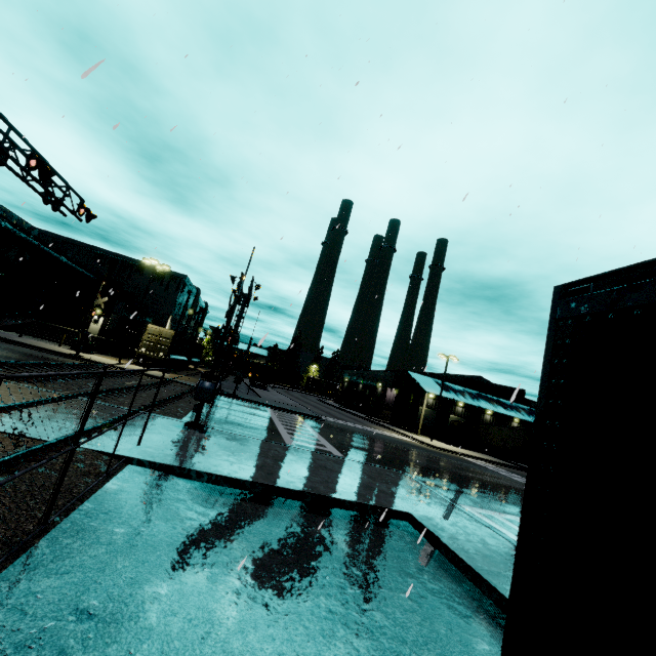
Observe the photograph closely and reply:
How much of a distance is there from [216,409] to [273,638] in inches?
649

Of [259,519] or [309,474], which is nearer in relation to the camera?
[259,519]

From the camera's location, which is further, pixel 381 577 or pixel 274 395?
pixel 274 395

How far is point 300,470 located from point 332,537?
2.96 meters

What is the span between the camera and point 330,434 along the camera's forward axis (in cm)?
2209

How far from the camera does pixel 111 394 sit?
1423 centimetres

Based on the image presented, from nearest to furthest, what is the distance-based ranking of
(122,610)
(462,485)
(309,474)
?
(122,610), (309,474), (462,485)

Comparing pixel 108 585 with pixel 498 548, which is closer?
pixel 108 585

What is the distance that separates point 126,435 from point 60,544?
5.12 metres

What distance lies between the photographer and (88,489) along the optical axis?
17.8ft

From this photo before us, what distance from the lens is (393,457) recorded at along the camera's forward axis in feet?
63.1

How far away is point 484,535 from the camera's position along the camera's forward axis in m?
8.49

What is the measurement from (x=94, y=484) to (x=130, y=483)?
778 mm

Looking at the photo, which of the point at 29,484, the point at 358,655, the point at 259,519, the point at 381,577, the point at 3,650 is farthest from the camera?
the point at 259,519

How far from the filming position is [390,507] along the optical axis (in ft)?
28.4

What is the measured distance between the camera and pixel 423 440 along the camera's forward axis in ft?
116

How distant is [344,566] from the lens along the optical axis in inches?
238

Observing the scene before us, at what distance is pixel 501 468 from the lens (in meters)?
30.0

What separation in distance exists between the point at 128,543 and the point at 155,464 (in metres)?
3.13

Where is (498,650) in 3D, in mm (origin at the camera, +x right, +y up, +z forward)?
(2526, -4772, 4855)

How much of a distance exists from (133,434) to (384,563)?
282 inches

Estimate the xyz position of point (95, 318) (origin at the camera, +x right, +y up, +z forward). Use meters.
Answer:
(-29.71, 1.25, 41.97)

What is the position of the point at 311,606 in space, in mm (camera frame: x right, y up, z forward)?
(-243, -3994, 4707)
